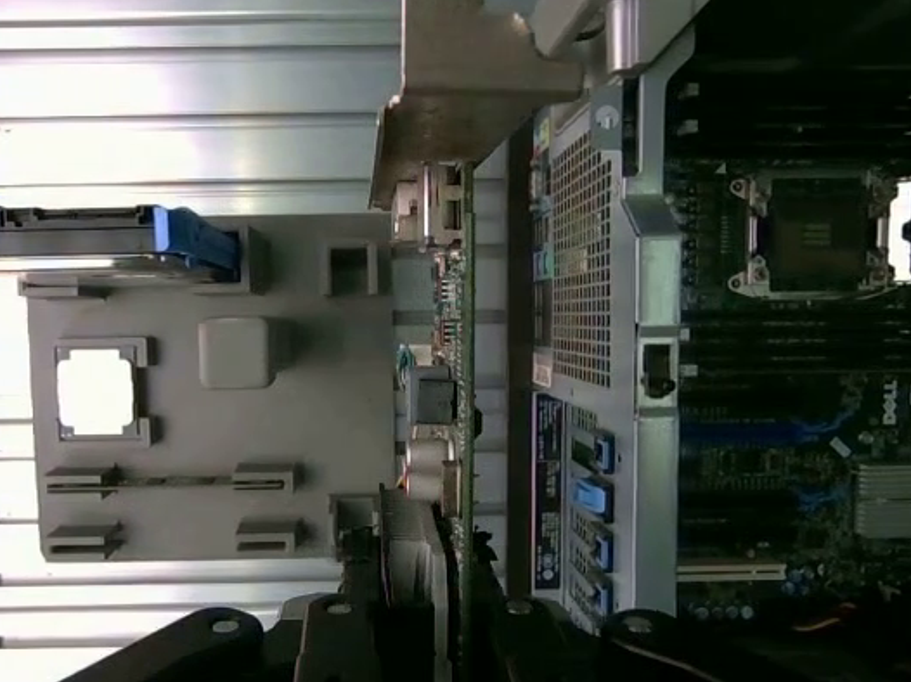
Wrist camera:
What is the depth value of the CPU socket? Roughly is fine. ~16 inches
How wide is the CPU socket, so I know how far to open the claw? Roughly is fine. ~3 inches
